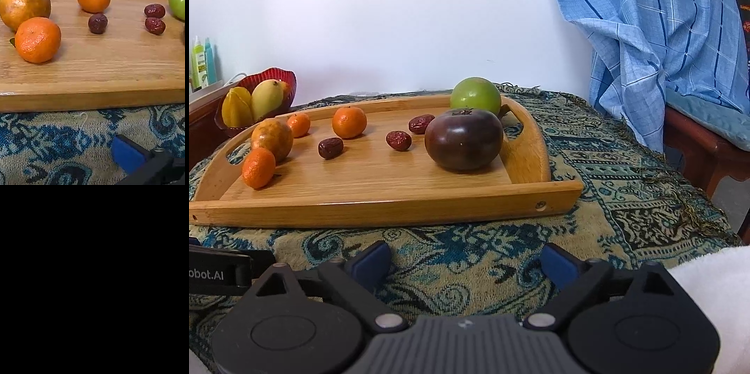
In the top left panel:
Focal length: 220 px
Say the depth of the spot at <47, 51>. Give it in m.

It's about 0.174 meters away.

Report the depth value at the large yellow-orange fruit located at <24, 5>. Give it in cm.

I'd estimate 18.2 centimeters.

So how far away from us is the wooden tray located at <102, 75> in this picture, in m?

I'd say 0.190 meters.

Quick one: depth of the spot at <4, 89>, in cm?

13.7 centimeters or so.

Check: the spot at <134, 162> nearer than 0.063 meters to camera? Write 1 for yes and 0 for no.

0

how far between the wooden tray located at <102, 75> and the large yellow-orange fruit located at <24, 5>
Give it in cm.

The distance is about 9.5 centimeters.

